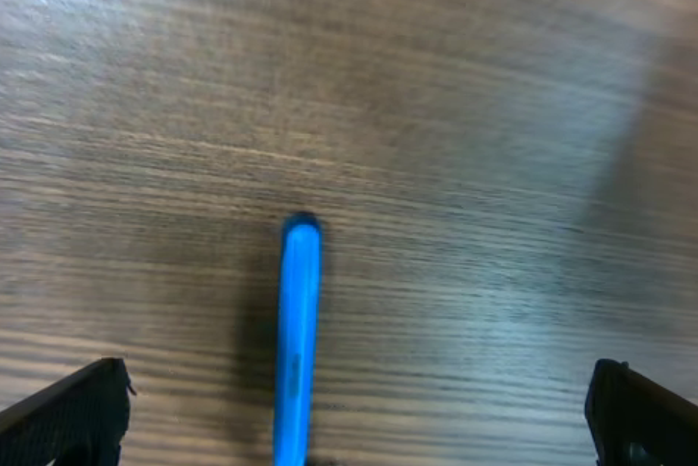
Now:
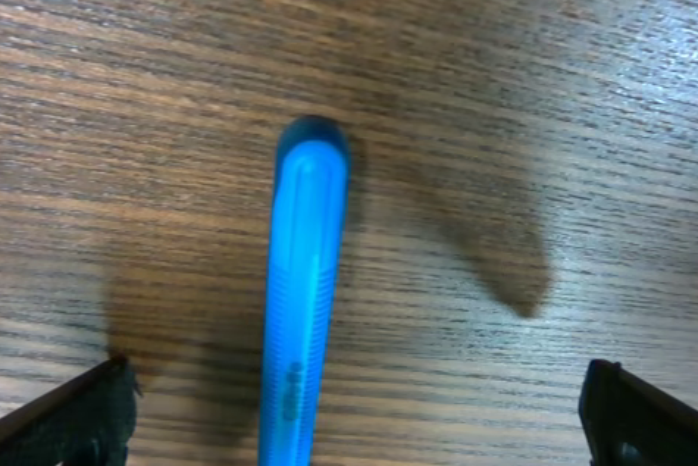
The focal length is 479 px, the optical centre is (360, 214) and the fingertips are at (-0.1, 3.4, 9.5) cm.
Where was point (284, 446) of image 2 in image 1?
[290, 436]
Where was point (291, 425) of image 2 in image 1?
[294, 414]
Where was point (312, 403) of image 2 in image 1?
[308, 394]
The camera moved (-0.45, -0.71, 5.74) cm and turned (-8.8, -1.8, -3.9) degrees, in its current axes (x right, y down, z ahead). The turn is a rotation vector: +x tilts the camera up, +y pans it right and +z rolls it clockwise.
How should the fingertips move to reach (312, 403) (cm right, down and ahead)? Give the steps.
Match in image 1: (308, 394)
Lens distortion: small
Corrected for the turn = (308, 394) rotated by (8.8, 1.8, 3.9) degrees = (316, 310)
Parallax in y = 310 - 403 = -93 px
Pixels from centre = 310 - 214 = 96 px
Depth = (focal length × move down - pixels from centre × move ahead) / parallax = (479 × (-0.71) - 96 × 5.74) / (-93) = (-340.09 - 551.04) / (-93) = -891.13 / (-93) = 9.6 cm
Right of the camera = (x - centre x) × depth / focal length = (312 - 360) × 9.6 / 479 = -1.0 cm
Down from the camera = (y - centre y) × depth / focal length = (403 - 214) × 9.6 / 479 = 3.8 cm
From the fingertips = (right, down, depth) - fingertips = (-1.0, 3.8, 9.6) - (-0.1, 3.4, 9.5) = (-0.9, 0.4, 0.1) cm
Between the fingers? yes
